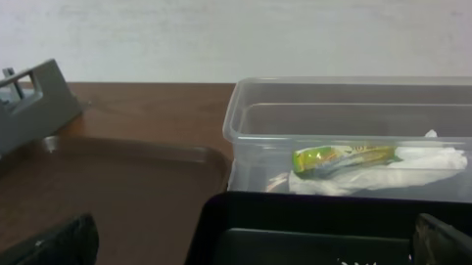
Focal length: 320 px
I want to know how far the black tray located at (275, 240) is from the camera. Roughly is fine.
0.30m
How far left/right must the TCP travel to sit in line with the black tray located at (275, 240)? Roughly is fine.
right: 0.02m
